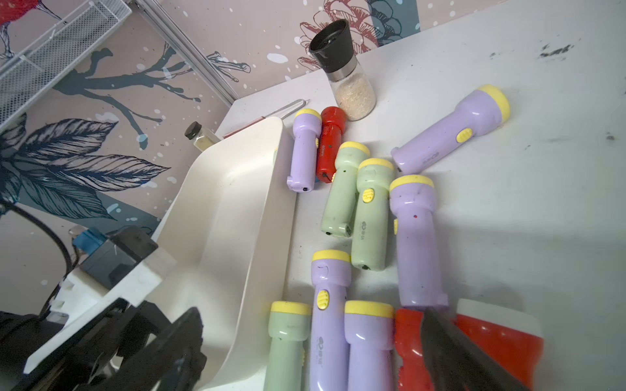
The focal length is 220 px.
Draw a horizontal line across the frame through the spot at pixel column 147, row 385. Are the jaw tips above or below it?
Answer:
Above.
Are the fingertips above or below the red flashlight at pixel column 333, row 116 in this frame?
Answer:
Below.
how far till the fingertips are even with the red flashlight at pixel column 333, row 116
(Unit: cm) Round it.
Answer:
32 centimetres.
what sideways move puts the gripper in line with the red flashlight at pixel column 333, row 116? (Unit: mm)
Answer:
Right by 34 millimetres.
